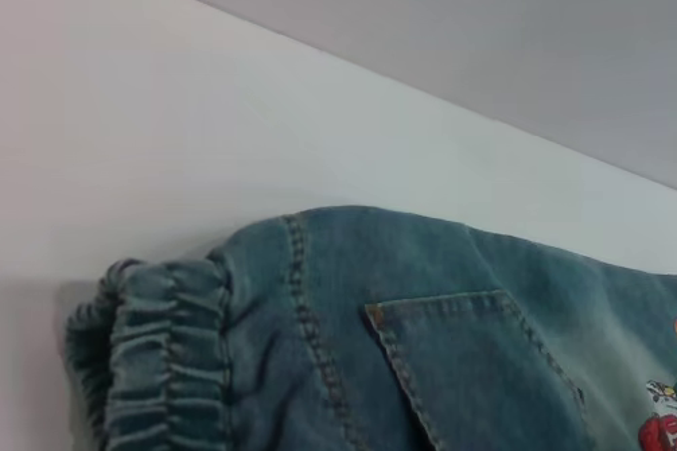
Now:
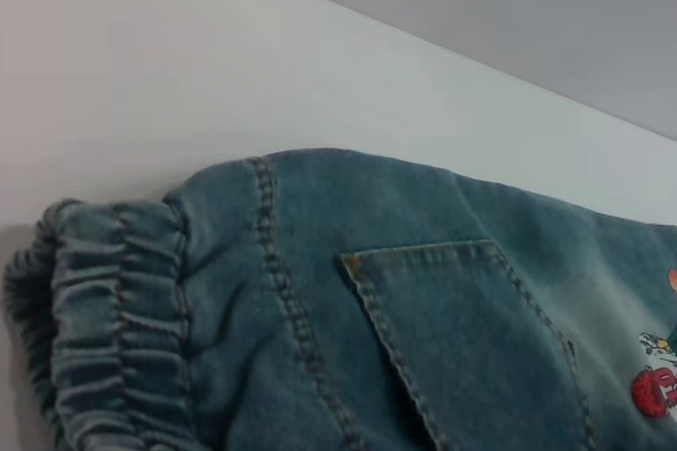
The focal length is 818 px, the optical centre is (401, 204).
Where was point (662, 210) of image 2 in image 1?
[668, 260]
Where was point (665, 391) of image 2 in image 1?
[672, 437]
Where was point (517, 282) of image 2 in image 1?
[529, 331]
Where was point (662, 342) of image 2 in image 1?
[669, 390]
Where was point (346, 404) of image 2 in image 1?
[371, 448]
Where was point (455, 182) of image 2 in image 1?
[469, 235]
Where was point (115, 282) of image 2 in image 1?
[166, 336]
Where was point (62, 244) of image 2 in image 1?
[122, 302]
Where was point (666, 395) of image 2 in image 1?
[673, 441]
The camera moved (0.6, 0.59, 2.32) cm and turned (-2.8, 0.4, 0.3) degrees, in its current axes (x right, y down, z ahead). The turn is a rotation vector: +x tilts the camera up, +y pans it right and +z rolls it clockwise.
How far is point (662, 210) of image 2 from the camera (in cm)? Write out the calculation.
Match in image 1: (668, 260)
Lens distortion: small
Without the rotation = (668, 260) rotated by (2.8, -0.4, -0.3) degrees = (661, 218)
Parallax in y = 218 − 210 = 8 px, too small to triangulate
Estimated depth ≈ 60.6 cm
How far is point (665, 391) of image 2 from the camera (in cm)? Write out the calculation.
Match in image 1: (672, 437)
Lens distortion: small
Without the rotation = (672, 437) rotated by (2.8, -0.4, -0.3) degrees = (663, 392)
Parallax in x = 663 − 665 = -2 px, too small to triangulate
Estimated depth ≈ 42.5 cm
